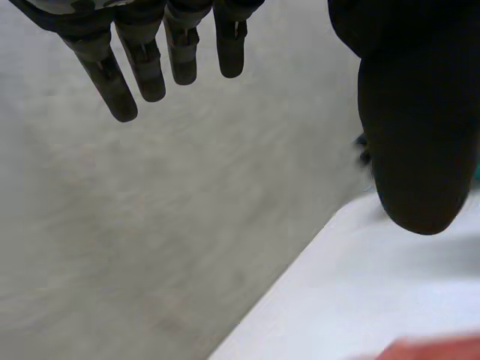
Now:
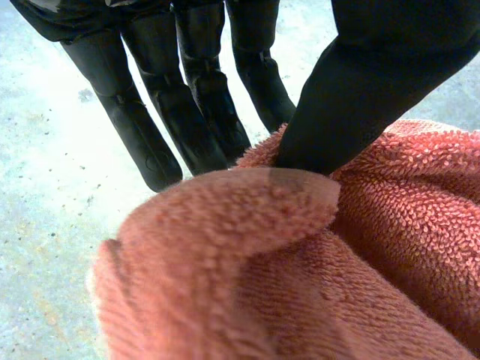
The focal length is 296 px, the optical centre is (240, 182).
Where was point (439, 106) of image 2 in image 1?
[322, 73]
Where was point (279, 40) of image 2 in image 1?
out of view
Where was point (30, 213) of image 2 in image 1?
out of view
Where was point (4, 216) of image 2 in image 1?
out of view
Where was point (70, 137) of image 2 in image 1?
out of view
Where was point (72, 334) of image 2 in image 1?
out of view
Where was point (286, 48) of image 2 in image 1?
out of view
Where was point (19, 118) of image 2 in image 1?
out of view
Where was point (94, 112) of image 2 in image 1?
out of view
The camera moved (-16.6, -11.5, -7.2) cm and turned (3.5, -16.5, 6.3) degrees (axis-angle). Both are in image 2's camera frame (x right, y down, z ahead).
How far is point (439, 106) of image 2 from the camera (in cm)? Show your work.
Same point in image 1: (322, 73)
Lens distortion: small
Corrected for the turn = (322, 73) rotated by (-3.5, 16.5, -6.3) degrees = (408, 67)
Disparity in y = 67 − 106 = -39 px
Pixels from centre = 67 − 182 = -115 px
Depth = (focal length × move down − pixels from centre × move ahead) / disparity = (296 × (-11.5) − (-115) × (-7.2)) / (-39) = (-3404 − 828) / (-39) = -4232 / (-39) = 108.5 cm
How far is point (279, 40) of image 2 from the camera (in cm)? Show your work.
Same point in image 1: out of view, so can't triangulate
Depth by eye ≈ 106.3 cm
